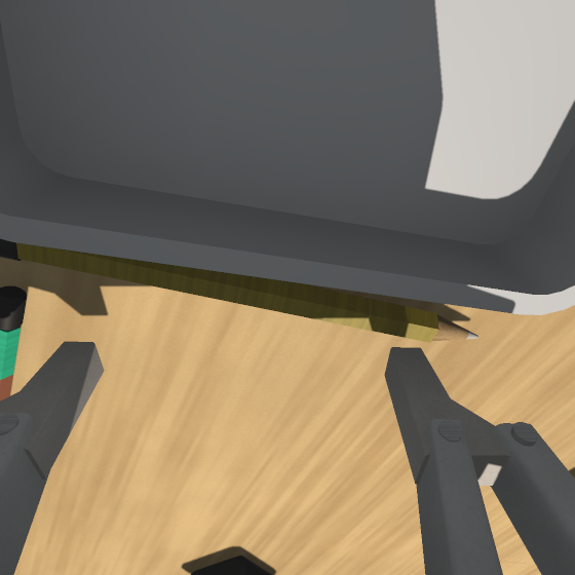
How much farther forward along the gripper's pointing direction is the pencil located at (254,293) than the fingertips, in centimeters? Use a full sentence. Measured along the approach axis, the fingertips are short of the pencil located at (254,293) by 0.8 centimeters.
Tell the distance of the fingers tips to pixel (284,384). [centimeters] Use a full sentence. The distance separating pixel (284,384) from the fingertips is 3.4 centimeters.
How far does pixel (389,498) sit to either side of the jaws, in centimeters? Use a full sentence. To line the gripper up with pixel (389,498), it needs to move 5.8 centimeters to the right.
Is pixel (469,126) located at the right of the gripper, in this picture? yep
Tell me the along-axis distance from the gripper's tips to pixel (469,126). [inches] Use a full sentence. Along the gripper's pointing direction, pixel (469,126) lies ahead of the fingertips by 0.7 inches.
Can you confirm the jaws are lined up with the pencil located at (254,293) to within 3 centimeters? yep
